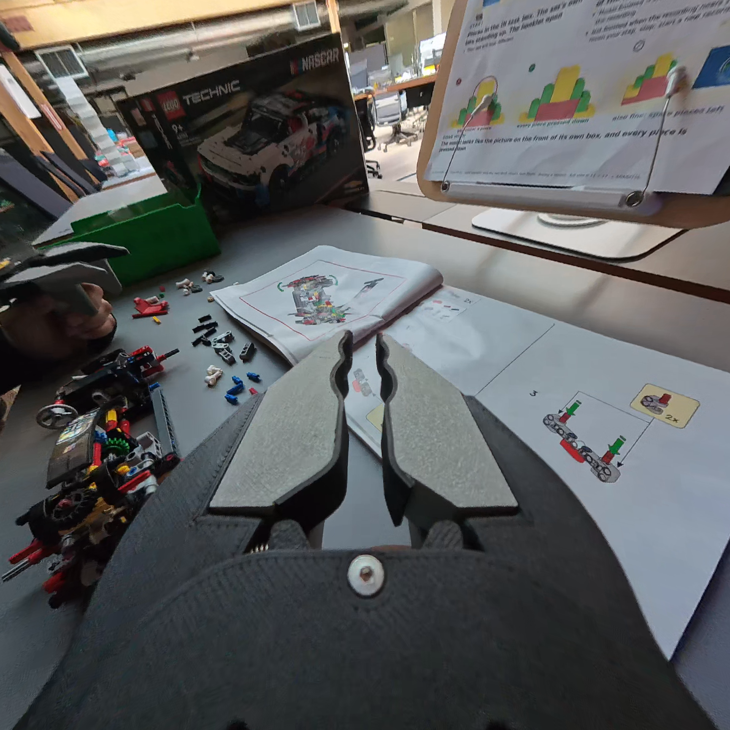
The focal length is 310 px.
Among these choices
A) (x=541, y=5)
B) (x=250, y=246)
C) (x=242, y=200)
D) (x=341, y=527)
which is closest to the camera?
(x=341, y=527)

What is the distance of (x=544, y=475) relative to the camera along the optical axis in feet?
0.233

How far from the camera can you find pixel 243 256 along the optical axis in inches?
22.10

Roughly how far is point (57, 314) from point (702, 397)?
578mm

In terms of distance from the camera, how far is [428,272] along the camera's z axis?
0.333 metres

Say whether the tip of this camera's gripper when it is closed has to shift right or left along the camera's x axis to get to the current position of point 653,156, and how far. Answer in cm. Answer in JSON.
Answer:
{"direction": "right", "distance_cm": 22.1}

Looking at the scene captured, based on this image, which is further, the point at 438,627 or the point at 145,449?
the point at 145,449

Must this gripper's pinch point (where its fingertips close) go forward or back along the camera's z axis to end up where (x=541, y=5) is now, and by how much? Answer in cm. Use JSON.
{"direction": "forward", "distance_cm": 12.6}

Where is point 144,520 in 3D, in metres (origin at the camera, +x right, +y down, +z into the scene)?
(-0.044, 0.031, 0.061)

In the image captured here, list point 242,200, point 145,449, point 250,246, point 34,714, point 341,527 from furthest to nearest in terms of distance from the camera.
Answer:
point 242,200
point 250,246
point 145,449
point 341,527
point 34,714

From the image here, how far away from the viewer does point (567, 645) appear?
4.3 centimetres

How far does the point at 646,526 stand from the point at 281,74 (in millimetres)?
812

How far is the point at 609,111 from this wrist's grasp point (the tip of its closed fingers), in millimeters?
297

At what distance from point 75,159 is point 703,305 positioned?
19.219 feet

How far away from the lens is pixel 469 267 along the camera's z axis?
360 mm

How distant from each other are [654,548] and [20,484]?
0.440m

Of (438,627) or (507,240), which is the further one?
(507,240)

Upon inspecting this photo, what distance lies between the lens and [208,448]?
76 millimetres

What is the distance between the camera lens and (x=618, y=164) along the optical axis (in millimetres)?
250

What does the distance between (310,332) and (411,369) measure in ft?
0.675

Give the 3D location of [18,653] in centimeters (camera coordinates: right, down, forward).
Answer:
(-18.7, 15.6, 16.6)

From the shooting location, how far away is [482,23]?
1.052 feet

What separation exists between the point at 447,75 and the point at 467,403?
446 millimetres

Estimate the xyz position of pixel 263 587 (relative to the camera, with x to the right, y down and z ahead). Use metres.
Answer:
(-0.016, 0.035, 0.048)

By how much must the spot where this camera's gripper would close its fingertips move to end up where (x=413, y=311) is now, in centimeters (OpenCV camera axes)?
(5.0, -4.1, 16.3)

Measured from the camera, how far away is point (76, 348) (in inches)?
15.24

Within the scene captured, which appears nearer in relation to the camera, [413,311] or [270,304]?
[413,311]
